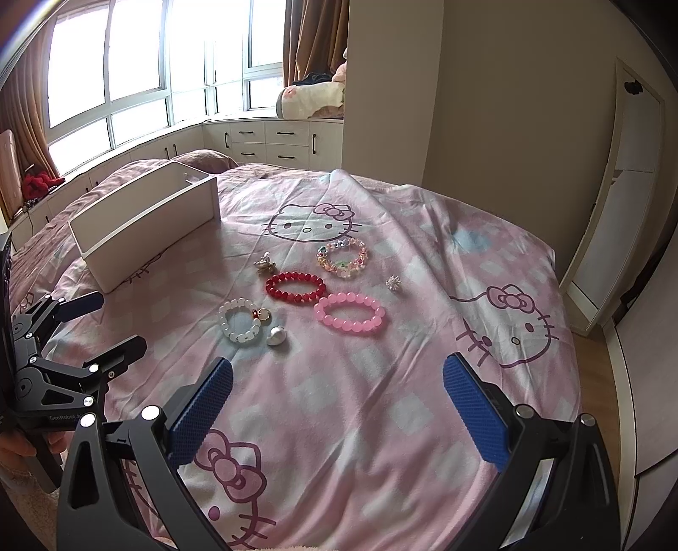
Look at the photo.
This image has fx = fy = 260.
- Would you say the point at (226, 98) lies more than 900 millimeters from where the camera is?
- yep
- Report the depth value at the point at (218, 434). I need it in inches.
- That's 7.8 inches.
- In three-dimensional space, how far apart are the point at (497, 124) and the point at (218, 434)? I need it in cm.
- Close to 122.8 centimeters.
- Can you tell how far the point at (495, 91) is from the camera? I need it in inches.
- The camera is 27.0 inches from the point at (495, 91).
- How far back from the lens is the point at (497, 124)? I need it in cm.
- Roughly 76.8 centimeters from the viewpoint.
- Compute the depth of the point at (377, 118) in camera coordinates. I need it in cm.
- Close to 91.8 centimeters.
